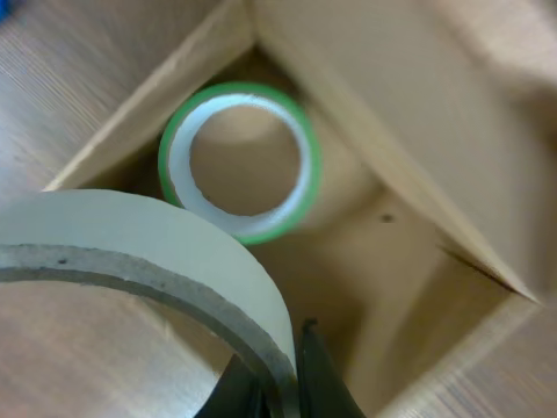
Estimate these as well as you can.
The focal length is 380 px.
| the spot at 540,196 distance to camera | 0.25 metres |
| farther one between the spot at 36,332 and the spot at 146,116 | The spot at 36,332 |
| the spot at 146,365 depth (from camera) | 0.29 metres |
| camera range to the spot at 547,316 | 0.28 metres |
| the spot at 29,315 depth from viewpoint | 0.28 metres |
